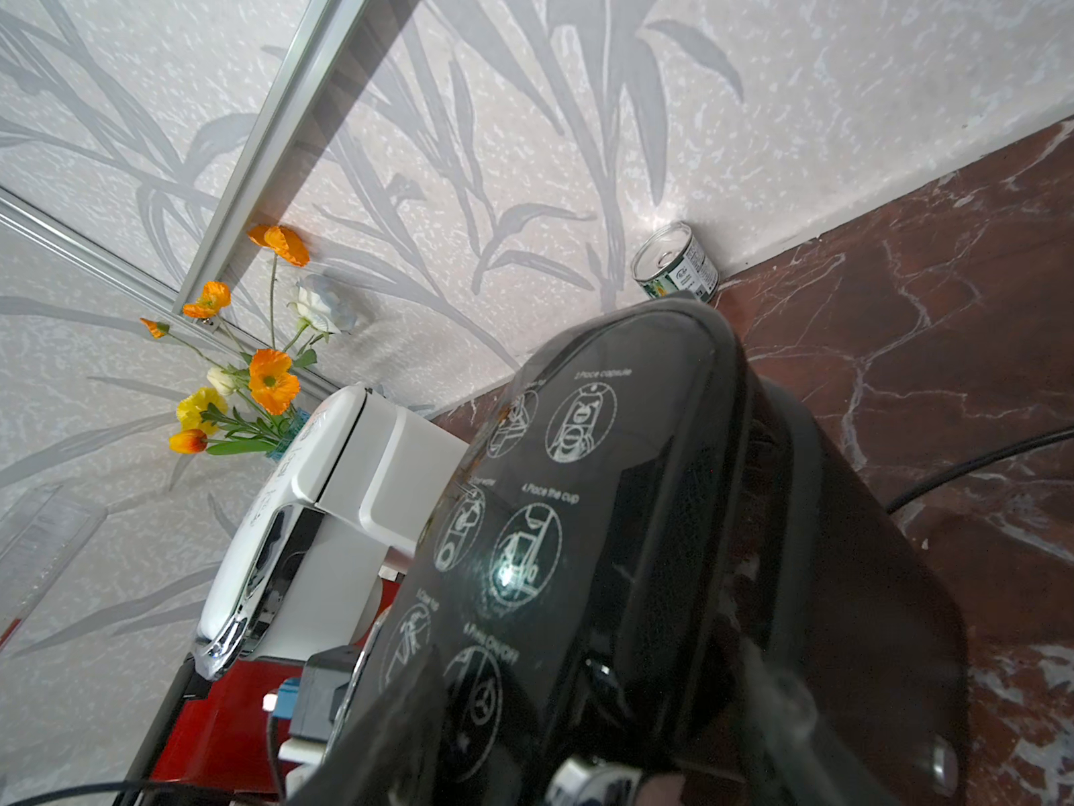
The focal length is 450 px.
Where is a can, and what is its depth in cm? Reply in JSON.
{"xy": [674, 266], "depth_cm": 45.0}
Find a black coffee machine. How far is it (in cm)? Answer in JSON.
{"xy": [664, 563], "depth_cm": 8.9}
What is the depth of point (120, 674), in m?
0.63
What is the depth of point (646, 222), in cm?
49.8
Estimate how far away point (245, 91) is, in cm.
46.2
